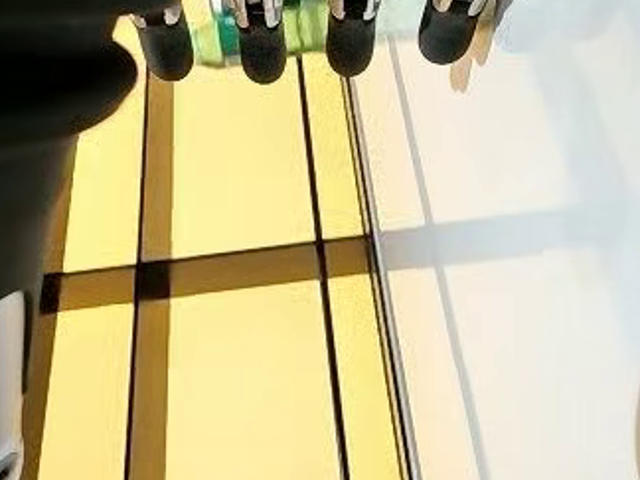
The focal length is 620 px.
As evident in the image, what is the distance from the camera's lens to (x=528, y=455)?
16.7cm

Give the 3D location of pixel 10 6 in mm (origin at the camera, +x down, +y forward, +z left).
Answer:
(-19, 49, 25)

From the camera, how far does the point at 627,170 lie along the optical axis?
0.106 metres

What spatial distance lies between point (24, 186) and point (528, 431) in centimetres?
14.4

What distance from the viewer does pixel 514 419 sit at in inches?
6.75

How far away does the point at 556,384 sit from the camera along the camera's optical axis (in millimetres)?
143

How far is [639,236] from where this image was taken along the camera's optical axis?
105 millimetres

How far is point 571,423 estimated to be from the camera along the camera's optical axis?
139mm

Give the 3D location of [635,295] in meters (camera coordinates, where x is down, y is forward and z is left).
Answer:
(0.009, 0.108, -0.051)

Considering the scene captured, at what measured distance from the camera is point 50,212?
0.212 feet

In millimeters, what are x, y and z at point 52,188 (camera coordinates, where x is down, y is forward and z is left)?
(-5, 62, 28)

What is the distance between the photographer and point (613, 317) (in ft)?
0.379

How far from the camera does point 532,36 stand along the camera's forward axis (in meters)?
0.135
